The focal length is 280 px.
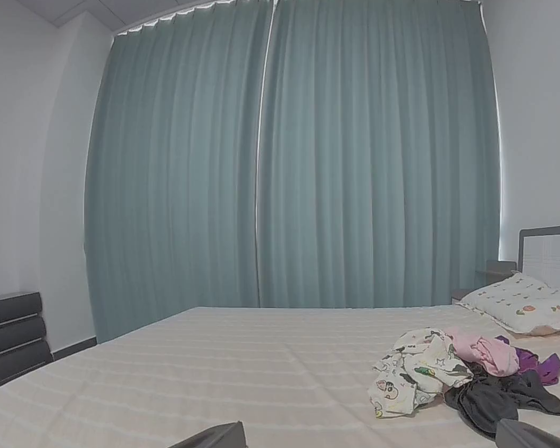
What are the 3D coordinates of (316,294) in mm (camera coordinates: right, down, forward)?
(233, 470, 1824)

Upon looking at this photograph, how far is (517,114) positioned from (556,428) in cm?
186.5

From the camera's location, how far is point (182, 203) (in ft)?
7.03

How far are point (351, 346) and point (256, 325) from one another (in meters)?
0.49

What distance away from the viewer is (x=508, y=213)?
1.43 m

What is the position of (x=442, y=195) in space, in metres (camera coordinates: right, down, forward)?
(1.069, -0.242, 1.678)

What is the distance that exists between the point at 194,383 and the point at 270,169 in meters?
1.56

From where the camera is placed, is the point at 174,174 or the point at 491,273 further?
the point at 174,174

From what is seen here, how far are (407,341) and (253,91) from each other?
6.620 feet

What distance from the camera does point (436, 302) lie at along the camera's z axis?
163.4 centimetres

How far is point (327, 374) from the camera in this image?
608mm

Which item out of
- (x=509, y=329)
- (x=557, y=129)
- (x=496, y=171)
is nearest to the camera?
(x=509, y=329)

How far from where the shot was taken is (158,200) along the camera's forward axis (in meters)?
2.21

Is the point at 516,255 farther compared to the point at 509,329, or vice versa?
the point at 516,255

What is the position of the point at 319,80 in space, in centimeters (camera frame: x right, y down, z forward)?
(23.3, -104.7, 196.1)

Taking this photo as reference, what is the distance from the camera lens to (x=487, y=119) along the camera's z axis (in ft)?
5.32

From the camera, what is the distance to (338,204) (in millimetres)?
1838

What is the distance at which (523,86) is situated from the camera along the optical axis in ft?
4.08

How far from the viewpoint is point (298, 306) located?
6.061ft

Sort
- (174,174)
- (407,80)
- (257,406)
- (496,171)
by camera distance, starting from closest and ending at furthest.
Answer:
(257,406) → (496,171) → (407,80) → (174,174)

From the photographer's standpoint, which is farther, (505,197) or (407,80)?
(407,80)

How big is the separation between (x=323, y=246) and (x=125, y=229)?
1628 mm

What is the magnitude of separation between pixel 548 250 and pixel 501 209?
650 millimetres
